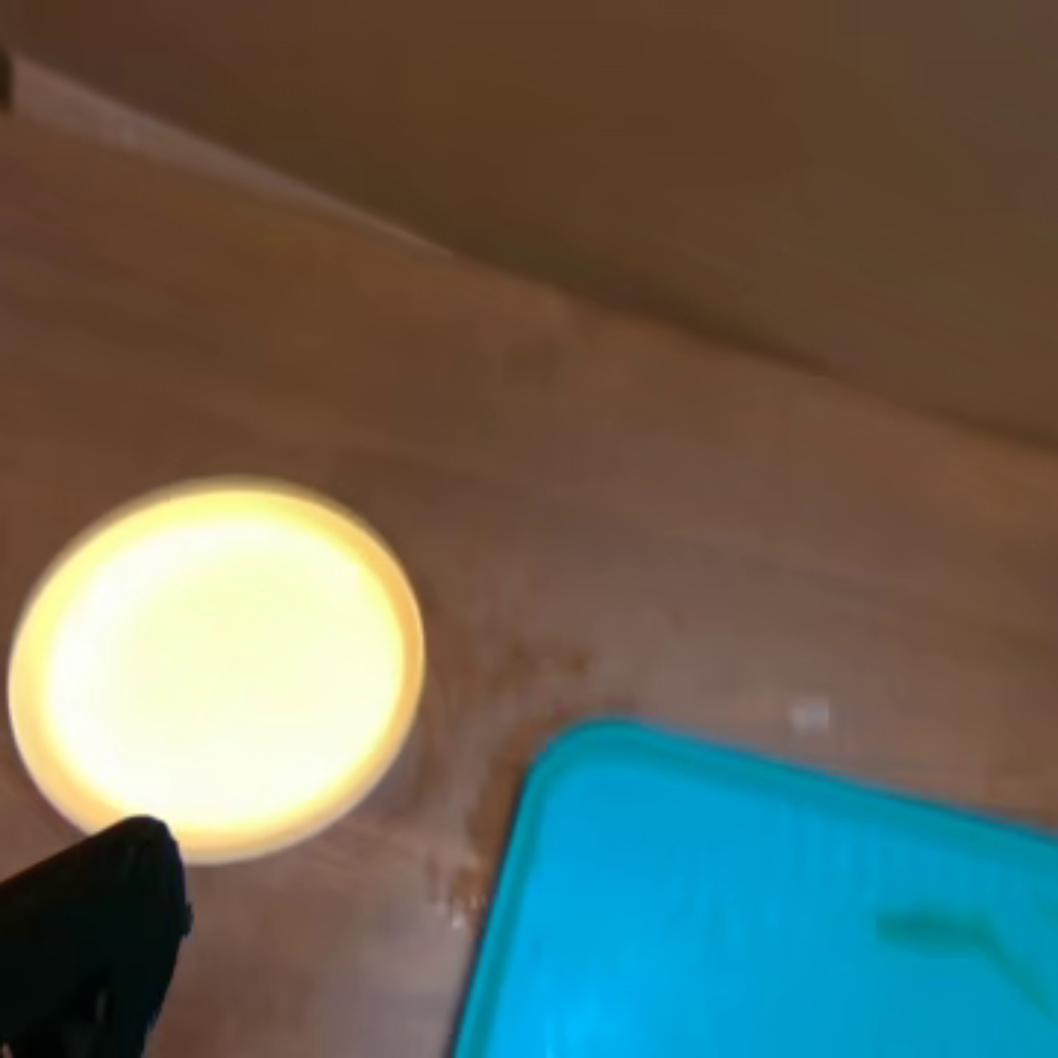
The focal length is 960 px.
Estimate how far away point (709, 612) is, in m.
0.573
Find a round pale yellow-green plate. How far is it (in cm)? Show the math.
Location: (216, 674)
Endpoints: (23, 609), (412, 725)
Size in the image = √((412 - 23)² + (725 - 609)²) = 406 px
Physical size ≈ 19.0 cm
Distance = focal length × physical size / size in the image = 960 × 19.0 / 406 = 44.9 cm
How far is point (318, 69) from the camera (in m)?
0.566
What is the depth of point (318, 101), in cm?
58.6
